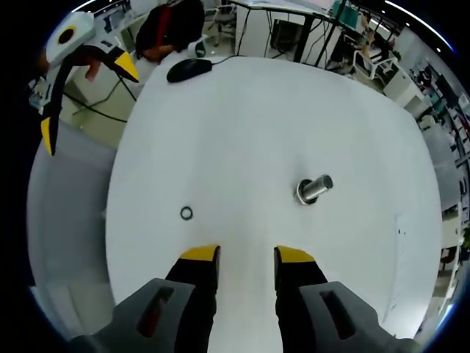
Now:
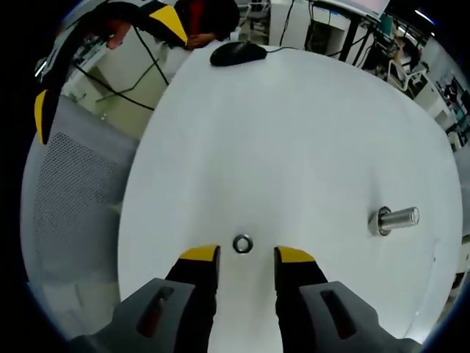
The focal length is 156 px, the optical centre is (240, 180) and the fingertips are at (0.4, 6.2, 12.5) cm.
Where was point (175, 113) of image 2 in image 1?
[142, 127]
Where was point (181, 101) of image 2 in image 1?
[145, 117]
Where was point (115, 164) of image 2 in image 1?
[99, 171]
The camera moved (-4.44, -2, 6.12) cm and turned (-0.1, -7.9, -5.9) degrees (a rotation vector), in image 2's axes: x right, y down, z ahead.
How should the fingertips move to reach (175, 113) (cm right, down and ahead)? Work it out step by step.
In image 1: (142, 127)
Lens distortion: too large to triangulate
Depth ≈ 19.9 cm
Right of the camera ≈ -9.4 cm
Down from the camera ≈ -9.7 cm
Offset = (right, down, depth) - fingertips = (-9.4, -9.7, 19.9) - (0.4, 6.2, 12.5) = (-9.8, -15.9, 7.4) cm
Between the fingers? no
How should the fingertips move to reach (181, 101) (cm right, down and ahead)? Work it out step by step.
In image 1: (145, 117)
Lens distortion: too large to triangulate
Depth ≈ 20.7 cm
Right of the camera ≈ -9.2 cm
Down from the camera ≈ -12.1 cm
Offset = (right, down, depth) - fingertips = (-9.2, -12.1, 20.7) - (0.4, 6.2, 12.5) = (-9.6, -18.3, 8.2) cm
Between the fingers? no
